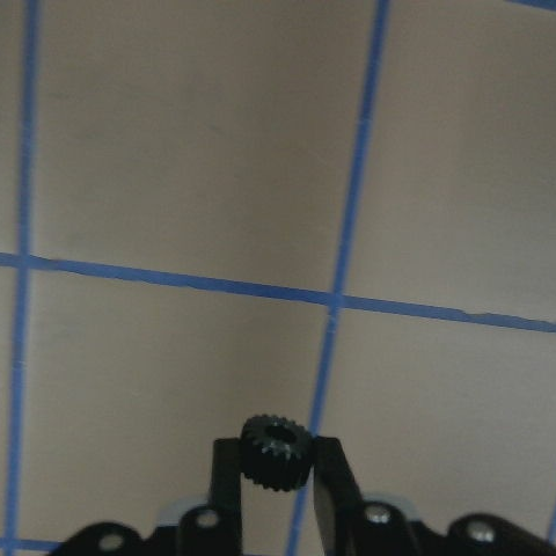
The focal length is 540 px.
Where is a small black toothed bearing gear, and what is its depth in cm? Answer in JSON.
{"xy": [273, 443], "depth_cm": 15.0}
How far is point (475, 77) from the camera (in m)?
0.399
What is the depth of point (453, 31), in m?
0.391
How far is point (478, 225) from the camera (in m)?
0.425
